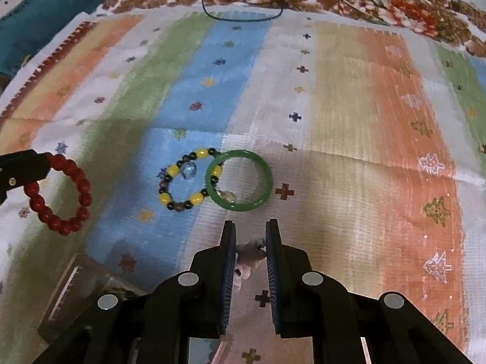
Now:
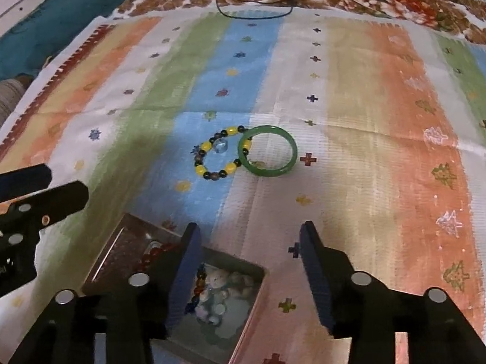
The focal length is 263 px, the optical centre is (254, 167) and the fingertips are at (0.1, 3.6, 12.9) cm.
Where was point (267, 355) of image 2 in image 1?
out of view
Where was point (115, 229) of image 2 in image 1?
[70, 267]
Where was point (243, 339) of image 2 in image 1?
out of view
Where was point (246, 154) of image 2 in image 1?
[215, 182]
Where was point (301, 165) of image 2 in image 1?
[276, 198]
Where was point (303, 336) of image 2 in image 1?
out of view
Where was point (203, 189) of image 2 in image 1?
[166, 221]
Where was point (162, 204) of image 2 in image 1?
[122, 235]
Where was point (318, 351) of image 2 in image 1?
out of view
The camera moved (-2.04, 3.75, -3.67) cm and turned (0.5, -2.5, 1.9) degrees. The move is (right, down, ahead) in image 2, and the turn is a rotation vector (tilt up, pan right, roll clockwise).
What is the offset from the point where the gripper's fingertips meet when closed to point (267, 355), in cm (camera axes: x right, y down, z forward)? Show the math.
Same point in image 1: out of view, so can't triangulate
Depth by eye: about 19.0 cm
Right of the camera: about 1.2 cm
Down from the camera: about 16.8 cm
From the fingertips = (right, down, depth) - fingertips = (1.2, 16.8, 19.0) - (0.1, 3.6, 12.9) = (1.1, 13.2, 6.1) cm
If I closed now, would that point be between the fingertips? no
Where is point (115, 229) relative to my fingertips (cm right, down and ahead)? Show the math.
Same point in image 1: (70, 267)
Lens distortion: too large to triangulate
Depth by eye: about 21.0 cm
Right of the camera: about -12.6 cm
Down from the camera: about 5.6 cm
From the fingertips = (right, down, depth) - fingertips = (-12.6, 5.6, 21.0) - (0.1, 3.6, 12.9) = (-12.7, 2.0, 8.1) cm
If I closed now, would that point be between the fingertips? no
